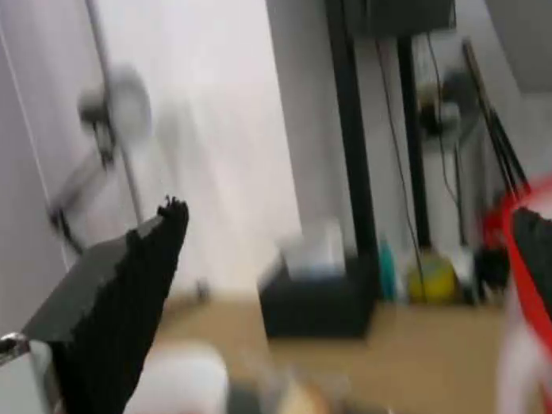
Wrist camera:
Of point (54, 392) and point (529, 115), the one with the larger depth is point (529, 115).
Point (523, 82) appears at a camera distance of 167.1 cm.
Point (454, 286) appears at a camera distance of 105.6 cm.
